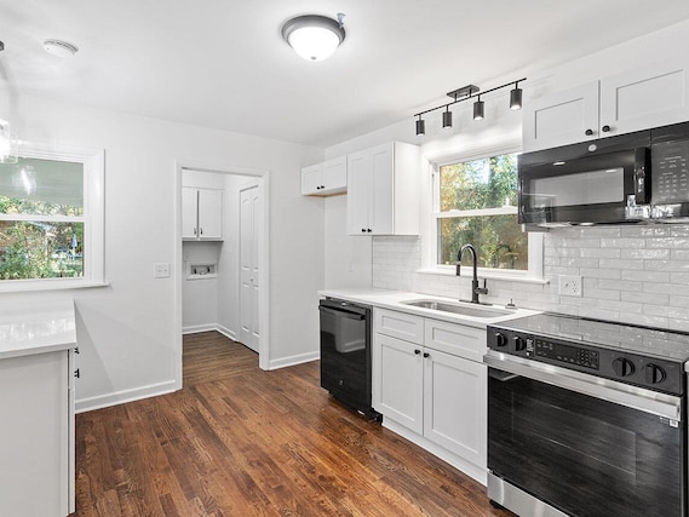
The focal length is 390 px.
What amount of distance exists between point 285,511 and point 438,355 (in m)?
1.23

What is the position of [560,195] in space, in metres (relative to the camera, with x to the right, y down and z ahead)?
(1.16, -0.34, 2.13)

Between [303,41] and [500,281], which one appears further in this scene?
[500,281]

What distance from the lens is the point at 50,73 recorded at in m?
2.54

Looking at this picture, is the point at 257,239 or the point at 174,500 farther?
the point at 257,239

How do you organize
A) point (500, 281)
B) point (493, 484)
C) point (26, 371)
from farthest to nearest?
point (500, 281), point (493, 484), point (26, 371)

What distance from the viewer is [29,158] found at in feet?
9.85

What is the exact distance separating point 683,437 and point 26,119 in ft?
14.1

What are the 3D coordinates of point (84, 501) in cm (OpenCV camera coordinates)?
(-139, 129, 206)

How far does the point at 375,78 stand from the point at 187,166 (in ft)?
6.66

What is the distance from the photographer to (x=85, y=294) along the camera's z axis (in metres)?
3.21

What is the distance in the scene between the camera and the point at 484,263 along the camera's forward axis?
3031 millimetres

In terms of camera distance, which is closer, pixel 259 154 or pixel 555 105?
pixel 555 105

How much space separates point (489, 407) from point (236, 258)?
409cm

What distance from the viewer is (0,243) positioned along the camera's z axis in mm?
2918

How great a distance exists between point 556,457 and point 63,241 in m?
3.70

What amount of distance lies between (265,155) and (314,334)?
2099mm

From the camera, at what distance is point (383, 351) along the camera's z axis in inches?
115

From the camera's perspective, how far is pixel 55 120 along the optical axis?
304 centimetres

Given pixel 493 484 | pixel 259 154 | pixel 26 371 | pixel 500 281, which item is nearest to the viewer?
pixel 26 371

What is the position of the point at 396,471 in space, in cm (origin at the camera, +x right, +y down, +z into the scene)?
(31, 128, 237)

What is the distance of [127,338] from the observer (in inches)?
134

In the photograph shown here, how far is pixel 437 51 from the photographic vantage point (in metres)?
2.28
